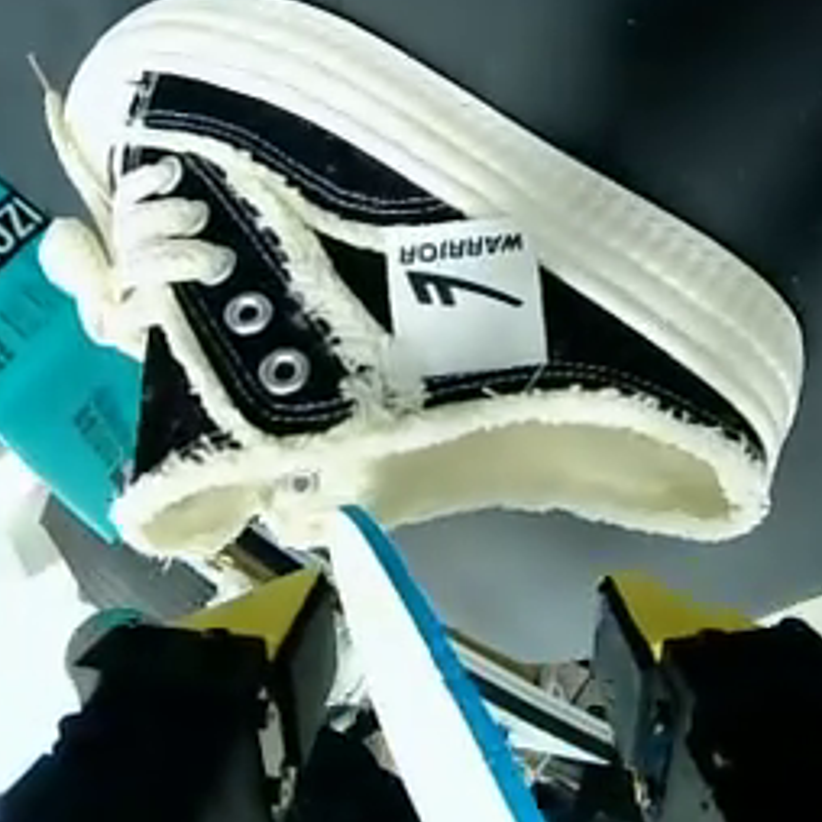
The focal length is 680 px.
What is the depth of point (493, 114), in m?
0.168
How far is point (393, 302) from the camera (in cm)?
14.6
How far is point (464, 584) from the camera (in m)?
0.515
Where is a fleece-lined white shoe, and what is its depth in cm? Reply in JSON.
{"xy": [383, 305], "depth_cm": 14.8}
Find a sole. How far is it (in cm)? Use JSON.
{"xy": [283, 53], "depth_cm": 16.8}
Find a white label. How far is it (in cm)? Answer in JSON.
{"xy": [461, 279], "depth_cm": 14.6}
